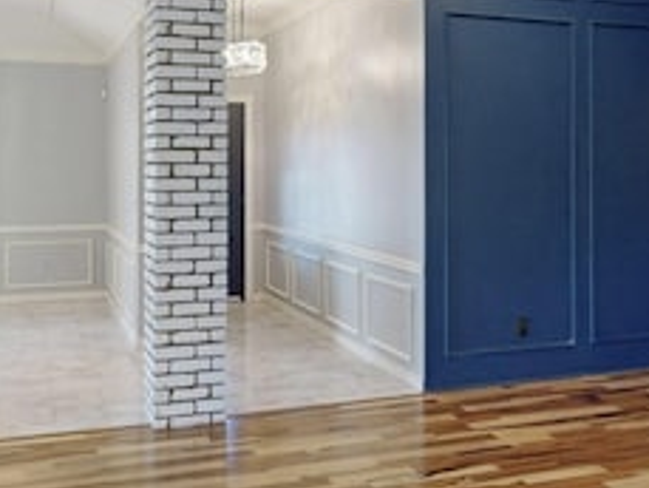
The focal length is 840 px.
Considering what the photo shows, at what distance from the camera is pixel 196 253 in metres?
4.49

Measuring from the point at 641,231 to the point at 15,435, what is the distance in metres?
4.08

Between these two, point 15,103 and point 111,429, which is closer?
point 111,429

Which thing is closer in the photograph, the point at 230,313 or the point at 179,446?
the point at 179,446

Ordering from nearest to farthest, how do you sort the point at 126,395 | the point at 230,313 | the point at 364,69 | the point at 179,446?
the point at 179,446
the point at 126,395
the point at 364,69
the point at 230,313

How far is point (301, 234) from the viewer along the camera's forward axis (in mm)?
7672

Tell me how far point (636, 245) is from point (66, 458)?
12.5 ft

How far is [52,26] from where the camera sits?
797 cm

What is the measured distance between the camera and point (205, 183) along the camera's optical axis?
447 cm

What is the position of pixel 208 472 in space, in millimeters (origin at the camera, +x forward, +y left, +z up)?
(3857, 524, -1002)

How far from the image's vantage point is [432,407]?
4.89 m

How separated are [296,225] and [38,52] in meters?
3.42

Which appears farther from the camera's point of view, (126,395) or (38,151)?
(38,151)

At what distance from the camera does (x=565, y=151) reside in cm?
546

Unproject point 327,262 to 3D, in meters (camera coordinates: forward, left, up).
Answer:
(6.96, -0.01, -0.13)

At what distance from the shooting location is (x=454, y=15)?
5111 mm

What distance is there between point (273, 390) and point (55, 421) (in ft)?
4.31

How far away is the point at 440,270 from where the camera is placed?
17.1 ft

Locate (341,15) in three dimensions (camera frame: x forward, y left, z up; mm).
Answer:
(6478, -128, 1811)

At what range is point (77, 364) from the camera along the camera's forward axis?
19.4ft

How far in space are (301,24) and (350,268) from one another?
8.32ft

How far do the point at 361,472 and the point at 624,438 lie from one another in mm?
1407

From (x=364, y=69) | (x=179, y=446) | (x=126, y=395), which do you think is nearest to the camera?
(x=179, y=446)
